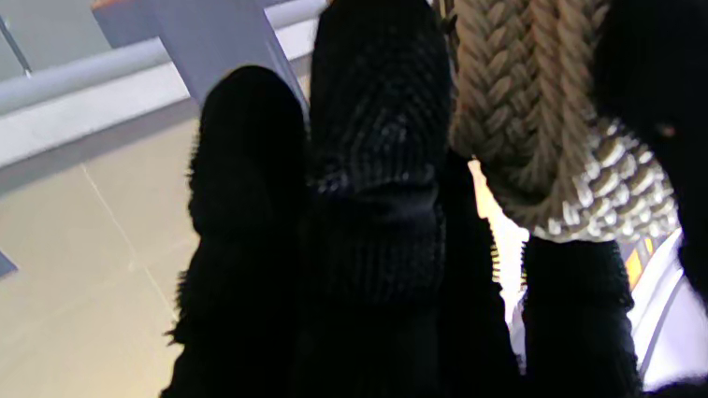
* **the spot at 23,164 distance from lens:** 0.348 meters
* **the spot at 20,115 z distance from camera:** 0.347 meters
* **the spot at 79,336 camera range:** 0.359 meters
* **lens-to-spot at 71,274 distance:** 0.359 meters
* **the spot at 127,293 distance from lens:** 0.376 meters
